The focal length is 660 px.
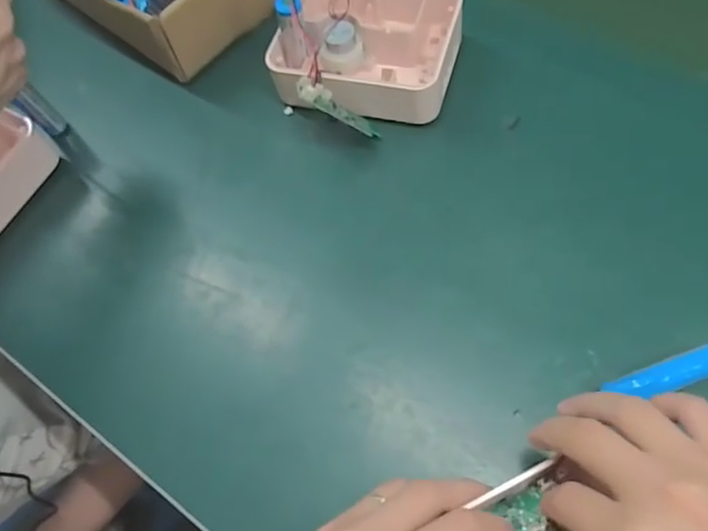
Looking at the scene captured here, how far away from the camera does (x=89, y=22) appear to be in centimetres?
56.6

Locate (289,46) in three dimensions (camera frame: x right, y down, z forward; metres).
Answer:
(-0.047, -0.160, 0.489)

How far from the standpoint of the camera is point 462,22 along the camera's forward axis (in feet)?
1.658

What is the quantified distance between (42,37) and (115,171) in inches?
6.28

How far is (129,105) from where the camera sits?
0.543 metres

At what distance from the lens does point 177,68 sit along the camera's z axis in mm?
518

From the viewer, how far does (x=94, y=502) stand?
2.476 ft

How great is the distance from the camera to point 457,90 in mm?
494

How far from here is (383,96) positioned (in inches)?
18.45

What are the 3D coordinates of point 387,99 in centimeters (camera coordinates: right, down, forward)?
(2.4, -11.7, 46.9)

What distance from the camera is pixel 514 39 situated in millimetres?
501

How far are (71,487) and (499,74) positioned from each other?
62.7 cm

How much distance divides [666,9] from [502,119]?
16.6 centimetres

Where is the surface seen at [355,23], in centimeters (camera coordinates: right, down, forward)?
(0.2, -17.8, 49.1)

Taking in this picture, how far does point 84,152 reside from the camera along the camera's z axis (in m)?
0.541

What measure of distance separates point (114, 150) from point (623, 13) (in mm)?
415
